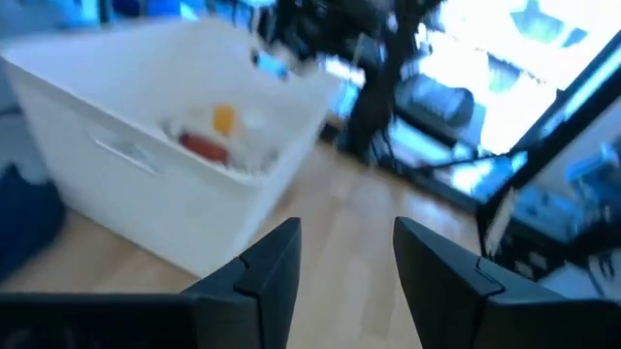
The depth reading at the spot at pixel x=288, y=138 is 64.5 cm.
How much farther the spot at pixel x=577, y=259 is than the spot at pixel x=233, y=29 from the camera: 18.6 cm.
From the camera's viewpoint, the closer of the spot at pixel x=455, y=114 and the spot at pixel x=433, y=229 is the spot at pixel x=433, y=229.
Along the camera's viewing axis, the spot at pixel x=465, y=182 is 87.2 cm out.
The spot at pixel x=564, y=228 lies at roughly 77.9 cm from the camera.
